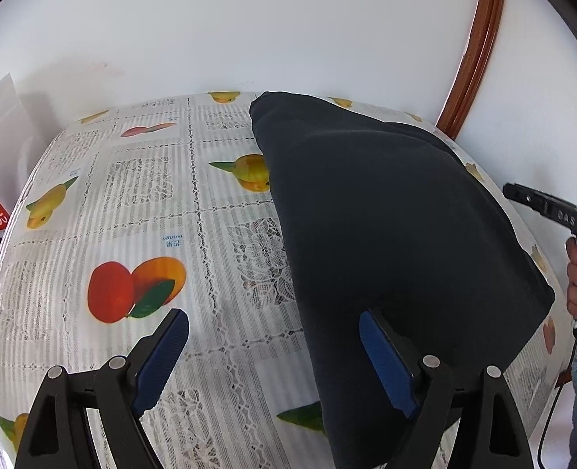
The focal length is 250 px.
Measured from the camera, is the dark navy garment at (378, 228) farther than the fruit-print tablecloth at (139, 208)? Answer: No.
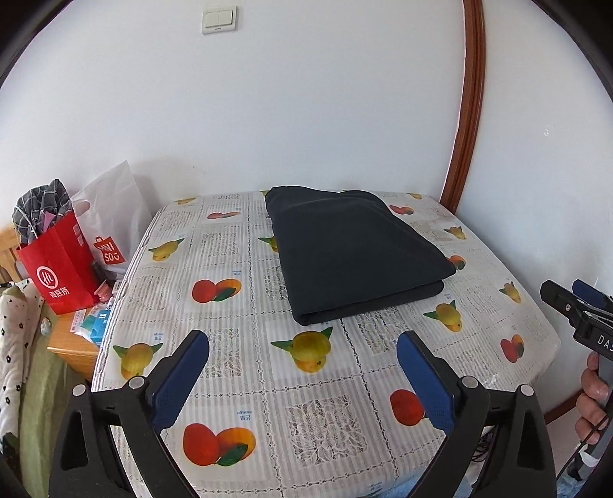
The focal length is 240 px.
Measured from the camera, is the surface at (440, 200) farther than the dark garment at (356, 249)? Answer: Yes.
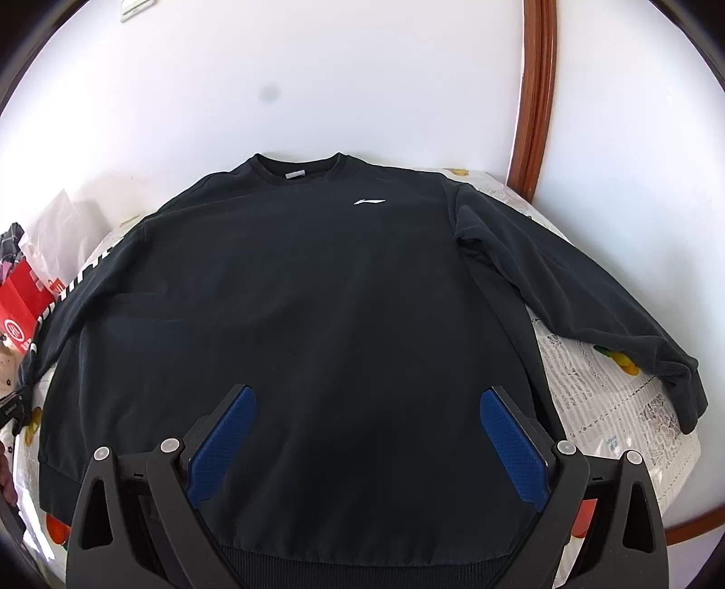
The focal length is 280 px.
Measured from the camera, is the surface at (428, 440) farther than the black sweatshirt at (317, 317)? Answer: No.
